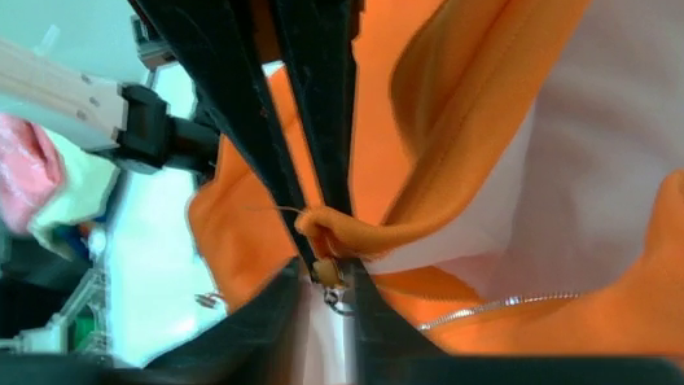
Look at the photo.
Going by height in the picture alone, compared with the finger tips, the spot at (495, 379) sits lower.
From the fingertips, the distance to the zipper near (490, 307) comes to 182 millimeters.
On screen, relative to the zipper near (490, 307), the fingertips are higher.
